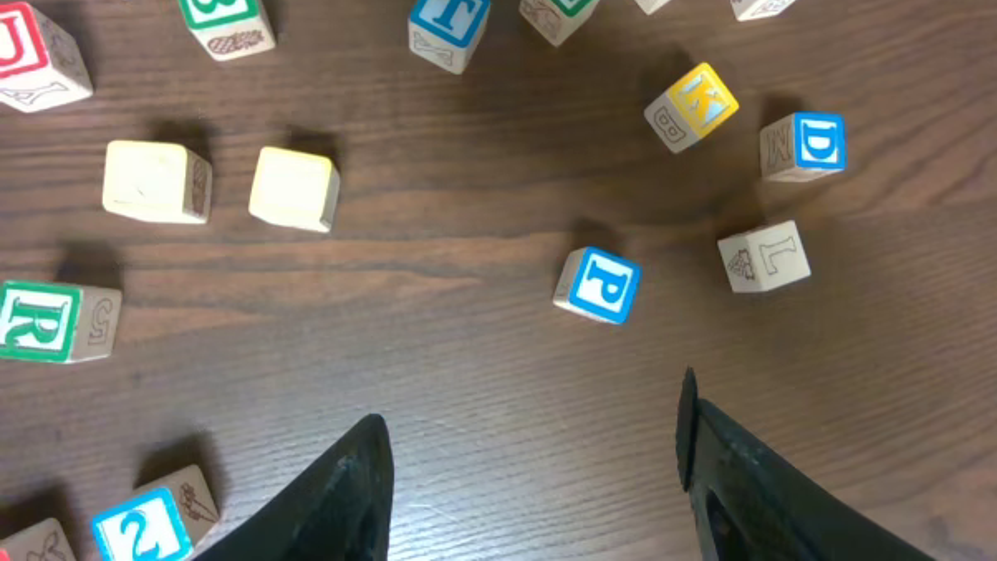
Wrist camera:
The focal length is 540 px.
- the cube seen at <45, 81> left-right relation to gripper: left
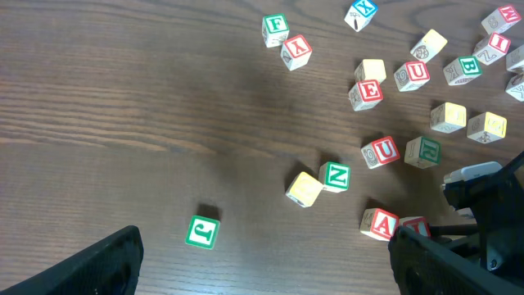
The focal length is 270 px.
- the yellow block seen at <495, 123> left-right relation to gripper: right
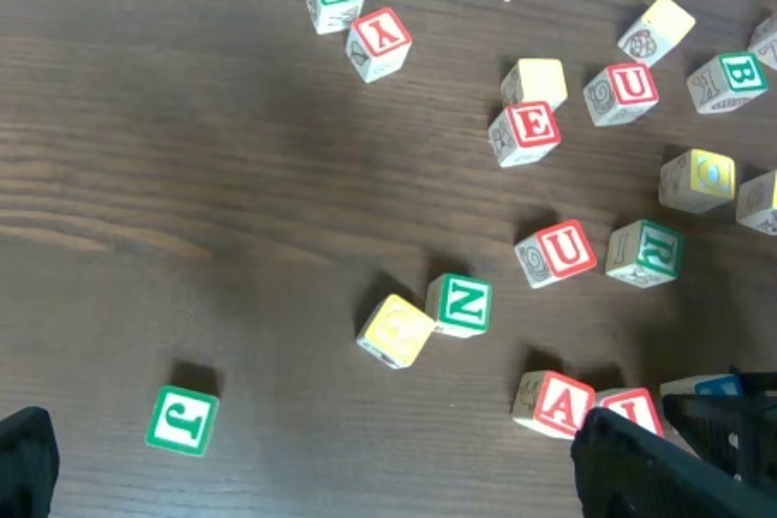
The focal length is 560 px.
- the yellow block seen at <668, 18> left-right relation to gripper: right
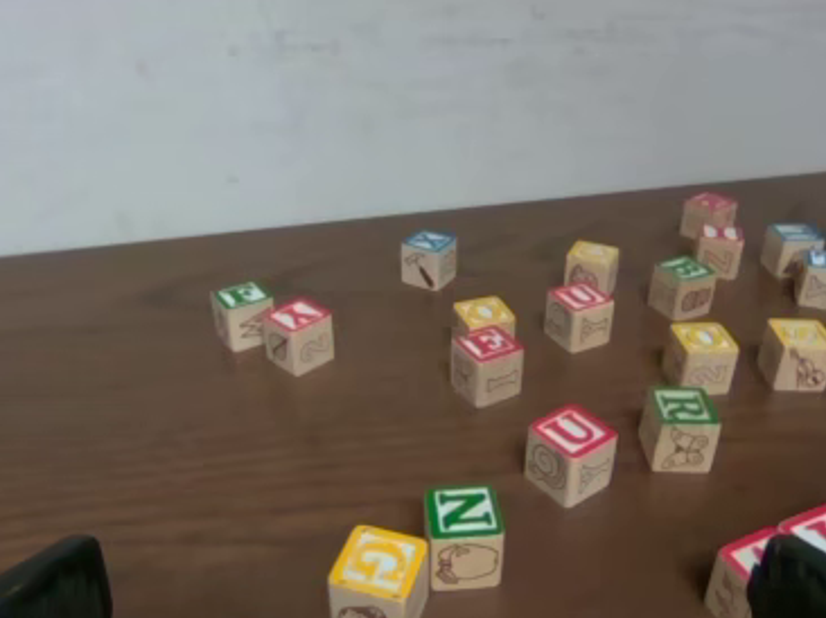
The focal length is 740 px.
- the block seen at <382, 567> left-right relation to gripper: left
